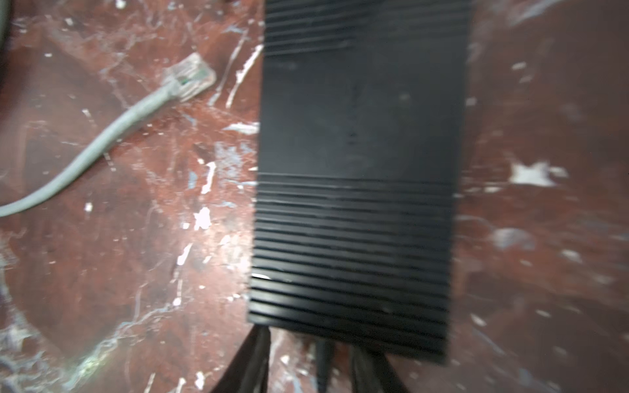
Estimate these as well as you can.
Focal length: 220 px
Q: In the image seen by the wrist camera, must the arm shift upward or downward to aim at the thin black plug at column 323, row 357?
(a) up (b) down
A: b
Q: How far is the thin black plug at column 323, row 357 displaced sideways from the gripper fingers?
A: Right: 0.9 cm.
